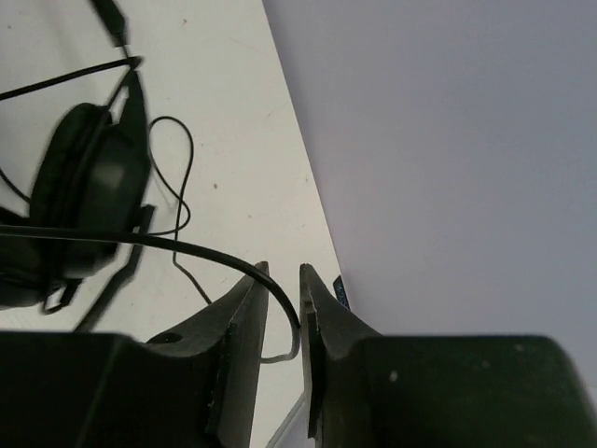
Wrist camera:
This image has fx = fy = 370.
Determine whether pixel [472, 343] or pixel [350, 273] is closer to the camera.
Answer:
pixel [472, 343]
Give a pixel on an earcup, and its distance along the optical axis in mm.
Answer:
[89, 187], 180 millimeters
